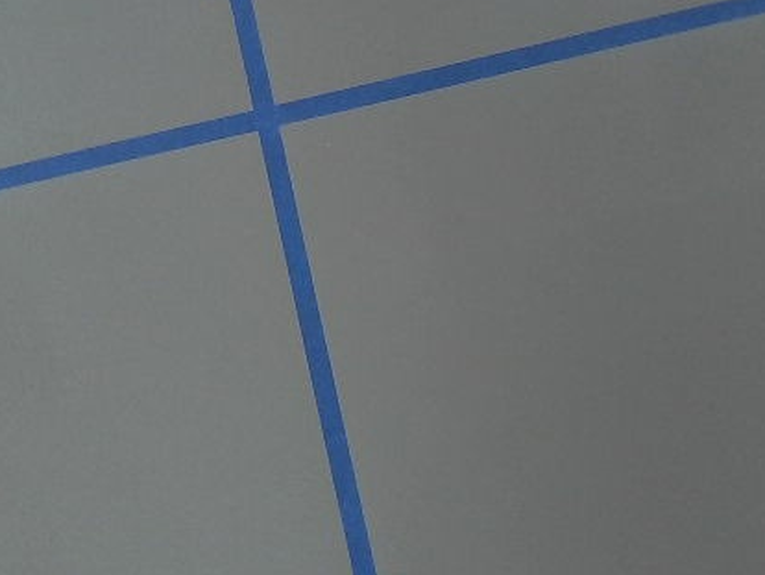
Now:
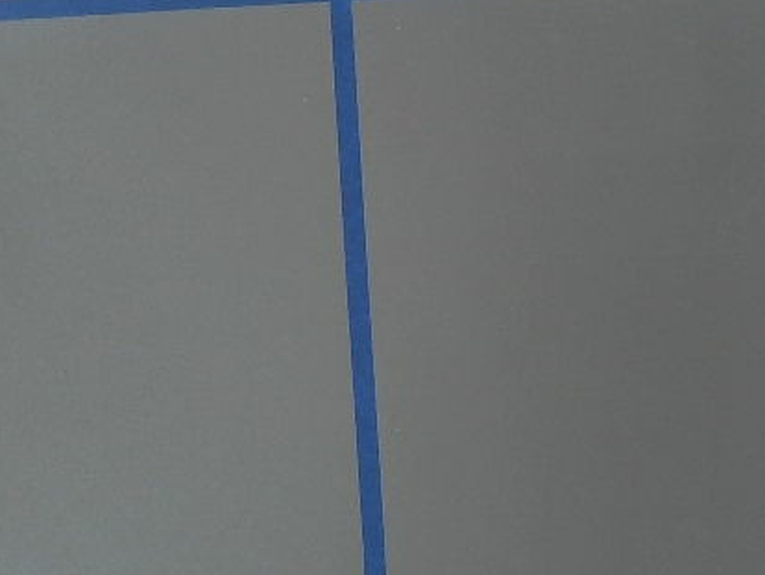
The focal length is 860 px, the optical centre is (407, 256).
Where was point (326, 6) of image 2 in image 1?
[255, 136]
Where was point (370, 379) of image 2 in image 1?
[356, 501]
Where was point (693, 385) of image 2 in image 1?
[687, 454]
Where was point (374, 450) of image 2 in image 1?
[371, 573]
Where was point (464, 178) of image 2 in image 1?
[418, 281]
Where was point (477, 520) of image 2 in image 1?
out of view
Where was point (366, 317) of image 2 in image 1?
[342, 437]
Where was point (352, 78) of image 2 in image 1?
[291, 201]
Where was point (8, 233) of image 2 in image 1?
out of view
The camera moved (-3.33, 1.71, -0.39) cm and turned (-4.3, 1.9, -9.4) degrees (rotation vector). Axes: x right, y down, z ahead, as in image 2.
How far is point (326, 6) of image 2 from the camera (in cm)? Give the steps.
Same point in image 1: (255, 136)
Lens distortion: small
Without the rotation = (255, 136) rotated by (4.3, -1.9, 9.4) degrees = (251, 42)
Shift in x = 251 − 326 = -75 px
Pixels from centre = 251 − 407 = -156 px
Depth = (focal length × move right − pixels from centre × move ahead) / shift = (860 × (-3.33) − (-156) × (-0.39)) / (-75) = (-2863.8 − 60.84) / (-75) = -2924.64 / (-75) = 39.0 cm
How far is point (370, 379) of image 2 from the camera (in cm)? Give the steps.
Same point in image 1: (356, 501)
Lens distortion: small
Without the rotation = (356, 501) rotated by (4.3, -1.9, 9.4) degrees = (295, 420)
Shift in x = 295 − 370 = -75 px
Pixels from centre = 295 − 407 = -112 px
Depth = (focal length × move right − pixels from centre × move ahead) / shift = (860 × (-3.33) − (-112) × (-0.39)) / (-75) = (-2863.8 − 43.68) / (-75) = -2907.48 / (-75) = 38.8 cm
